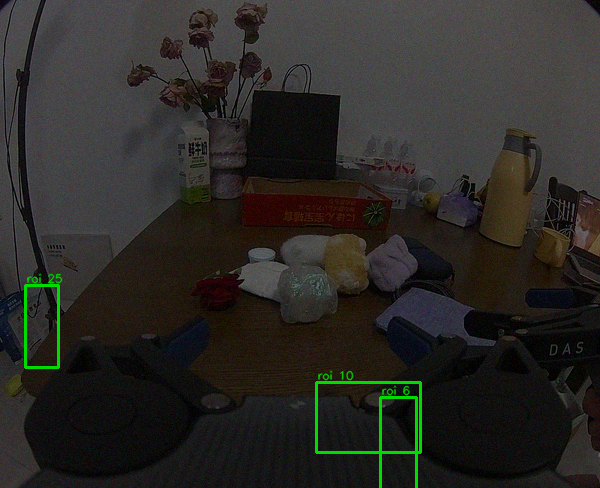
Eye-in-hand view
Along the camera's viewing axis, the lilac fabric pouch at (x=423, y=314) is 285 millimetres out.
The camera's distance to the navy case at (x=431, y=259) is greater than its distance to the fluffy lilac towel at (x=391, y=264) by 69 millimetres.
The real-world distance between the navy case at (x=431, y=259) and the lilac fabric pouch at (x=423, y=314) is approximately 153 millimetres.
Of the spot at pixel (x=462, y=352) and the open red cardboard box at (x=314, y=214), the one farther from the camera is the open red cardboard box at (x=314, y=214).
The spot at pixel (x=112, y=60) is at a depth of 666 millimetres.
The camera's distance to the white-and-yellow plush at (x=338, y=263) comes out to 339 millimetres.
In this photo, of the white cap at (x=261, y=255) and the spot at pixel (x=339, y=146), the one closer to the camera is the white cap at (x=261, y=255).
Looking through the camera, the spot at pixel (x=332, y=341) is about 269 millimetres away.
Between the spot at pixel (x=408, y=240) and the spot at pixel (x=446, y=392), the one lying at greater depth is the spot at pixel (x=408, y=240).
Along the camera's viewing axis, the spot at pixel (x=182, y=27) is 661 millimetres out.
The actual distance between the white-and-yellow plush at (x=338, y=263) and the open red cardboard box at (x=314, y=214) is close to 265 millimetres.
